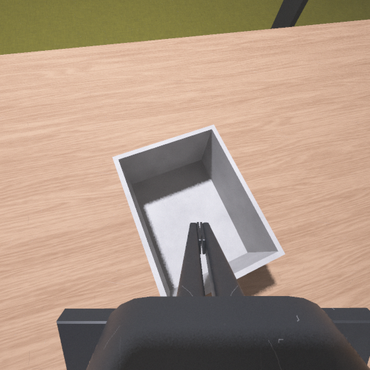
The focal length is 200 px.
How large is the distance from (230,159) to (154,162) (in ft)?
0.314

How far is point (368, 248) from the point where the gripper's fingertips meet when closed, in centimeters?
29.0

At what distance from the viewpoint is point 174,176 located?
11.66 inches

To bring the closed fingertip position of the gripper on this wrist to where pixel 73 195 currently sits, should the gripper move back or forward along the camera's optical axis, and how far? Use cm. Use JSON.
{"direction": "forward", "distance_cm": 12.0}

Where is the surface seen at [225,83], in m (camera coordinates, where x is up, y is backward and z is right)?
(0.191, -0.372, 0.077)

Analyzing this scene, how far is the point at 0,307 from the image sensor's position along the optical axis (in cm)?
22.7

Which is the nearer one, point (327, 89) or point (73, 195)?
point (73, 195)

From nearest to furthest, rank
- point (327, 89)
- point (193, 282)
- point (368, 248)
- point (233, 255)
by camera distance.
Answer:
point (193, 282) < point (233, 255) < point (368, 248) < point (327, 89)

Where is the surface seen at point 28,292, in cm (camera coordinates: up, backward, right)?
(-12.8, -23.4, -18.6)

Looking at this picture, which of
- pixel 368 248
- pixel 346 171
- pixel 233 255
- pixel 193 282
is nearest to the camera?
pixel 193 282

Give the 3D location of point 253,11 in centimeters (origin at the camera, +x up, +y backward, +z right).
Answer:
(158.6, -180.8, 63.4)

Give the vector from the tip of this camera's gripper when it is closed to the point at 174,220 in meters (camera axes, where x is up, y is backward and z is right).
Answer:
(-0.014, -0.116, -0.026)

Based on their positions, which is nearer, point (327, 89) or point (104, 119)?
point (104, 119)

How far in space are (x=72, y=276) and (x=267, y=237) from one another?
235 millimetres

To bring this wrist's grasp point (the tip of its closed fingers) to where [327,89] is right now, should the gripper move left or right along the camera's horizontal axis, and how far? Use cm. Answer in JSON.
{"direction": "right", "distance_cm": 27.0}

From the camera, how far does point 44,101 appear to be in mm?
326

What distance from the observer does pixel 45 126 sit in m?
0.311

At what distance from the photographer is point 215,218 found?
279mm

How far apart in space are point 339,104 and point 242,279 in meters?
0.375

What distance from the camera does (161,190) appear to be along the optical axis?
0.287 m

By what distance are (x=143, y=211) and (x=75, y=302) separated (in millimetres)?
132

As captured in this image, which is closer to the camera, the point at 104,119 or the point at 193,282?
the point at 193,282

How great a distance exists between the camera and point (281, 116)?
1.166ft

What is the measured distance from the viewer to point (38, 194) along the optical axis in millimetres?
274

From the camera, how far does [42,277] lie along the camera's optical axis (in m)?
0.240

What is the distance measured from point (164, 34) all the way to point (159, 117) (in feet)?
5.574

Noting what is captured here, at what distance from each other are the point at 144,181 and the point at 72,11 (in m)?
2.117
